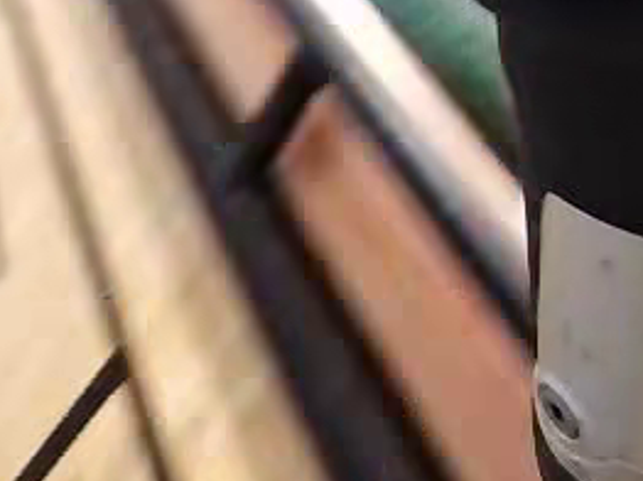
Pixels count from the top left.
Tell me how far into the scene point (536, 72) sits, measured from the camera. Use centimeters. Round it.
7 cm

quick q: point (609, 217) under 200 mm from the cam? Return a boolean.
true

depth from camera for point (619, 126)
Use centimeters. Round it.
7 cm

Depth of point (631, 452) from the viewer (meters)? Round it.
0.09 m

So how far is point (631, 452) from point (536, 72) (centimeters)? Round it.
5 cm

